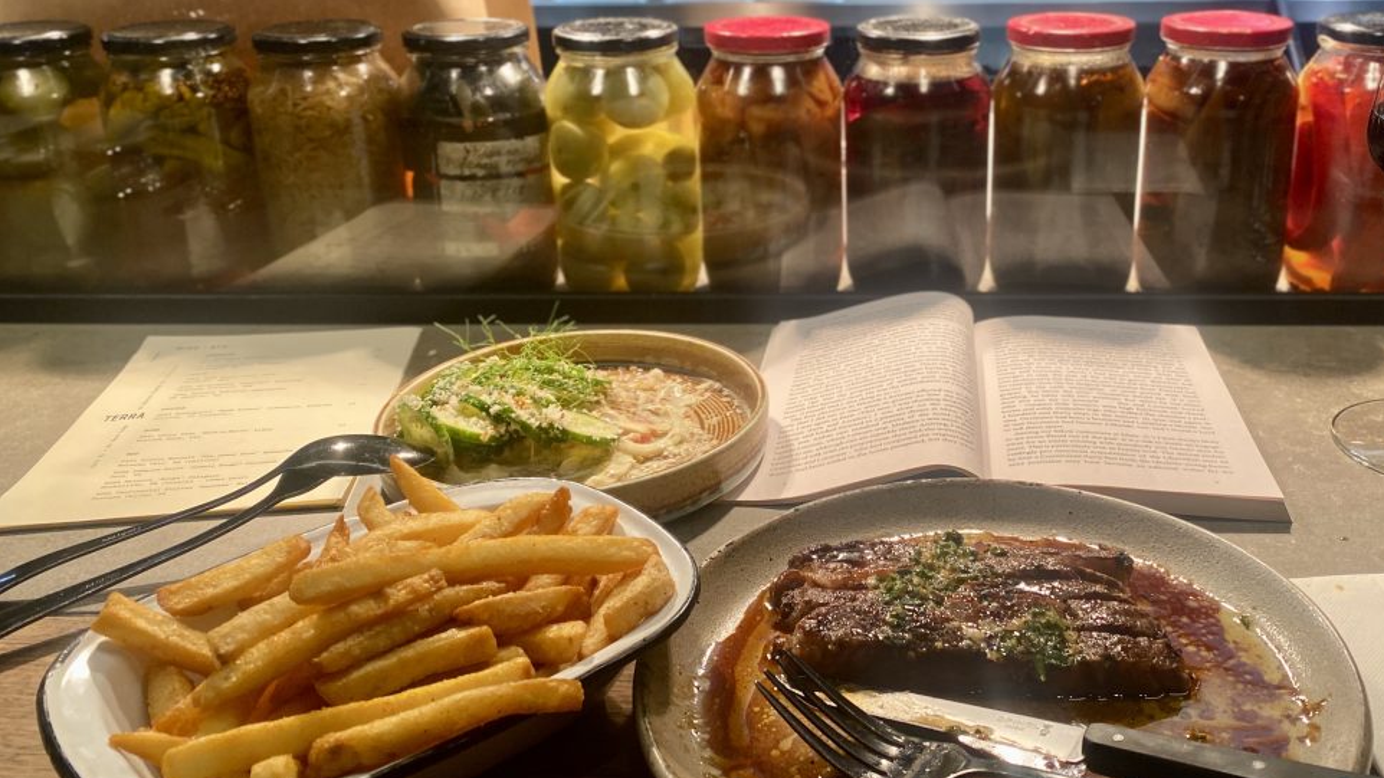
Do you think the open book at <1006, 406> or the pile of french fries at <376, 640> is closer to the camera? the pile of french fries
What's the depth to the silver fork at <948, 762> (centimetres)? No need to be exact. 51 cm
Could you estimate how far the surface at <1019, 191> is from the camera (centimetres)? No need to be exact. 86 cm
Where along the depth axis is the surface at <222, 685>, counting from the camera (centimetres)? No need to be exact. 49 cm
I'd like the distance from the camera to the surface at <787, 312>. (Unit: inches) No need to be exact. 34 in
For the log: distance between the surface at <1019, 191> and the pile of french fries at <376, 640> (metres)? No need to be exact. 0.45 m
